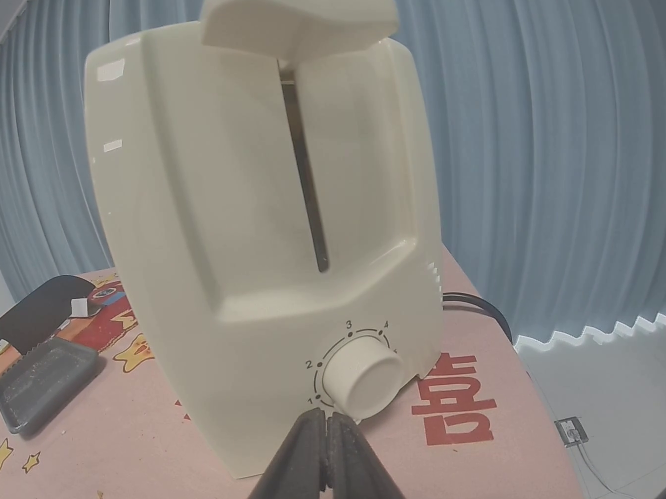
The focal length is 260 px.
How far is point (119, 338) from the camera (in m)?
0.218
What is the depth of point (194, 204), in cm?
6.1
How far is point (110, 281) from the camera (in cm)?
43.2
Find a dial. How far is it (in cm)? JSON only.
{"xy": [359, 375], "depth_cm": 8.1}
